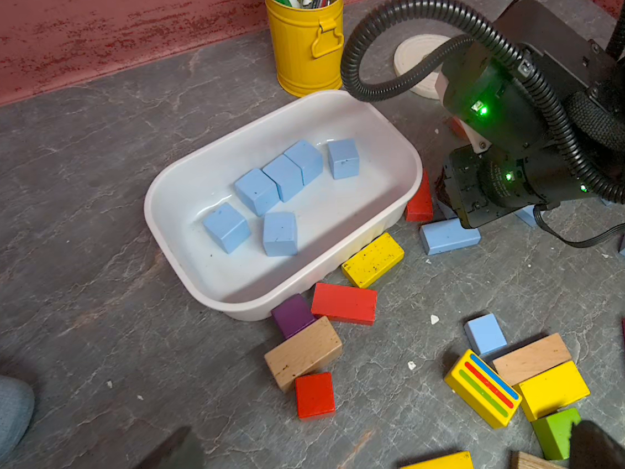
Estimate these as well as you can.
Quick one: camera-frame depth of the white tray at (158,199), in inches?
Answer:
It's about 14.6 in away.
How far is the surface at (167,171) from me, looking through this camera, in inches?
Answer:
I'd estimate 14.8 in.
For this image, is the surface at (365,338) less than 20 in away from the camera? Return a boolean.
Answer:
True
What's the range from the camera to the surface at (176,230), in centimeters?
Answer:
Depth: 39.5 cm.
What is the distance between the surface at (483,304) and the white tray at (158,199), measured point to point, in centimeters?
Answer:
32.4 cm or so.
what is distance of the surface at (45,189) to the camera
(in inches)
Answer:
The surface at (45,189) sits about 18.1 in away.
